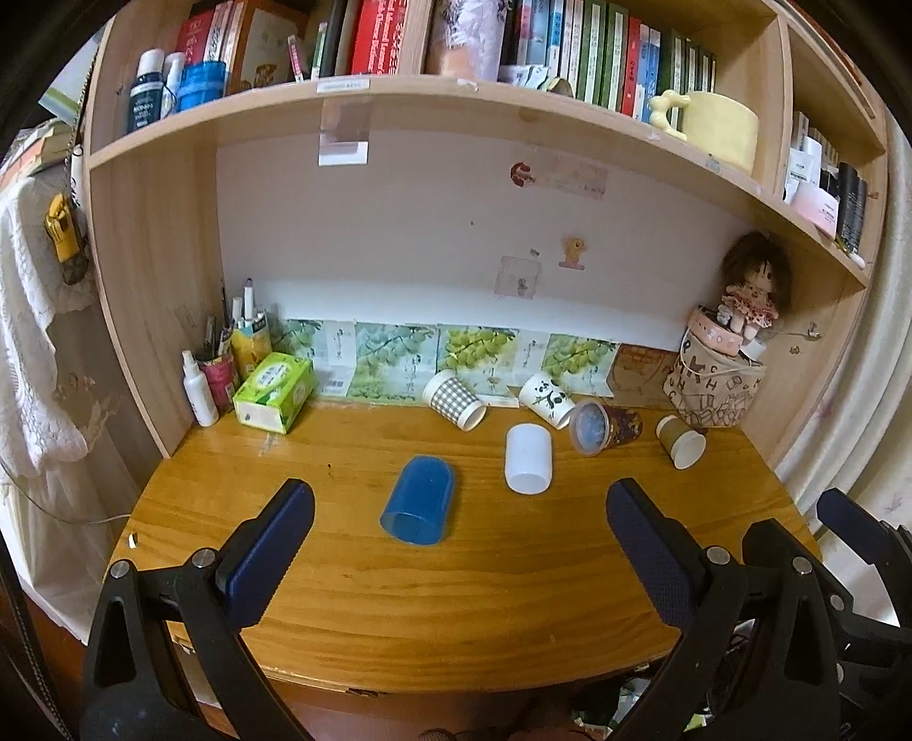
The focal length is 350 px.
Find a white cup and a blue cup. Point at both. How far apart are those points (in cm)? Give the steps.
White cup: pixel (528, 459), depth ≈ 43.7 cm
Blue cup: pixel (418, 500), depth ≈ 36.4 cm
Offset across the image ≈ 13.6 cm
Depth offset = 43.7 - 36.4 = 7.3 cm
Total distance = √(offset across the image² + depth offset²) = √(13.6² + 7.3²) = 15.4 cm
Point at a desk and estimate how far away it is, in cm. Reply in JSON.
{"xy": [456, 599], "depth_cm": 32.2}
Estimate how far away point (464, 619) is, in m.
0.303
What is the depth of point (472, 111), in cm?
41.3
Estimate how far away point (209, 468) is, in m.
0.408
